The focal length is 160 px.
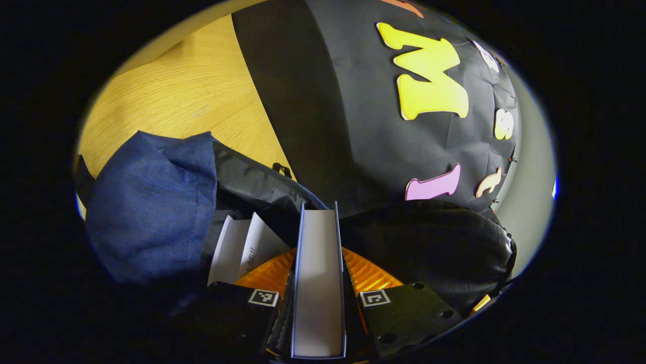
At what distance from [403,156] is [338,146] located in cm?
21.4

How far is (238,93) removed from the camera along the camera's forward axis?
200 millimetres

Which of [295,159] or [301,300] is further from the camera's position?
[295,159]

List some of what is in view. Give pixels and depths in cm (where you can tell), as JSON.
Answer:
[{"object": "white-paged book", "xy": [318, 273], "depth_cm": 10.1}, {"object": "navy fabric schoolbag", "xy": [151, 207]}]

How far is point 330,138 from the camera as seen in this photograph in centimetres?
36.6

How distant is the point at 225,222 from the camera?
0.381 ft

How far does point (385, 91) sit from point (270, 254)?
40.7cm

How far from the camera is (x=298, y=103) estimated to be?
295mm

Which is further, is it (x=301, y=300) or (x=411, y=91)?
(x=411, y=91)

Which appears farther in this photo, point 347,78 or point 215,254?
point 347,78

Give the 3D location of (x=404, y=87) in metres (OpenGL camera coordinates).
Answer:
(0.206, 0.272, -0.297)

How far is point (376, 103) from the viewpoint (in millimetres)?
317

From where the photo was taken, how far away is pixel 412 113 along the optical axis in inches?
13.76

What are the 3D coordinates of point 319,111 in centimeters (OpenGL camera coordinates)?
(-0.6, 17.4, -31.5)

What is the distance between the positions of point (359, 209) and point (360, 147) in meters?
0.271

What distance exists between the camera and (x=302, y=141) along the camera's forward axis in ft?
1.205

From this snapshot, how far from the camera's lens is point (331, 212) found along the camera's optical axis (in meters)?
0.156

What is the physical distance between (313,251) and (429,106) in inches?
19.11
